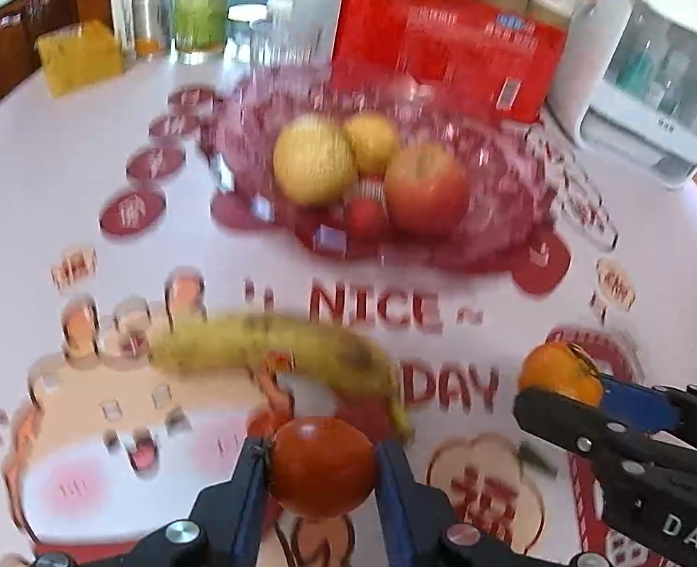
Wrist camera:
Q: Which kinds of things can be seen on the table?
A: Fruit, a tomato, a glass bowl, boxes, jars
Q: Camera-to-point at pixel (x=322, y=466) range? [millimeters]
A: About 97 millimeters from the camera.
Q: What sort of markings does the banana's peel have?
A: Dark brown spots and patches
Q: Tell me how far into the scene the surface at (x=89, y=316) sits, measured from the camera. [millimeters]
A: 247 millimeters, roughly.
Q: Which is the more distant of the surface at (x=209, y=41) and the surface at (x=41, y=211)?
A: The surface at (x=209, y=41) is deeper.
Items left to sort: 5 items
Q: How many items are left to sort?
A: There are 5 items left to sort.
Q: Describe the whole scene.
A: A table with a cartoon-patterned cover holds a pinkish glass bowl of fruit, with a banana lying in front of it. Black gripper jaws hold a round red tomato in the foreground, and another gripper at the right is by a small orange fruit. Boxes, jars and a white appliance stand at the back.
